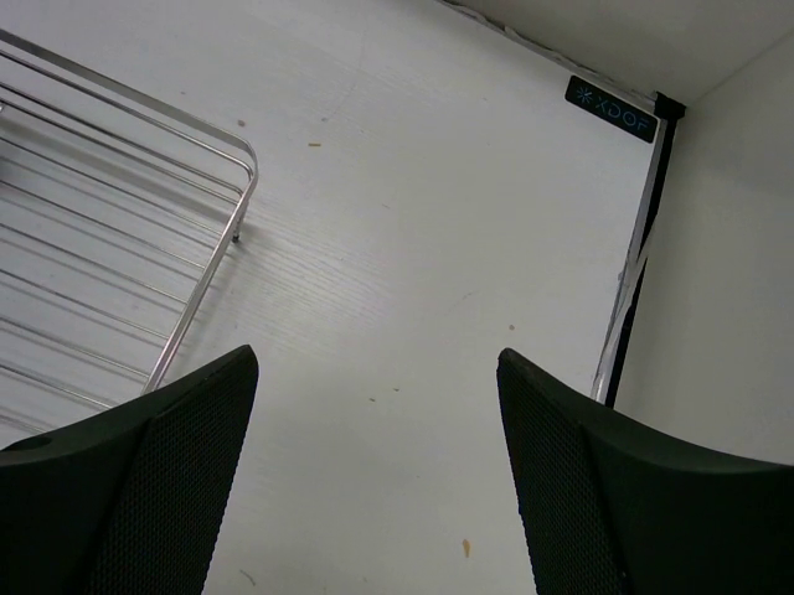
<question>To get my fingers lined up with the dish rack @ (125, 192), which way and how far do I move sideways?
a) 21.3 cm right
b) 21.3 cm left</question>
<answer>b) 21.3 cm left</answer>
<question>Quick check: fingertips to the dish rack, along the approach axis, how far?
a) 35.2 cm
b) 23.1 cm
c) 15.2 cm</question>
<answer>b) 23.1 cm</answer>
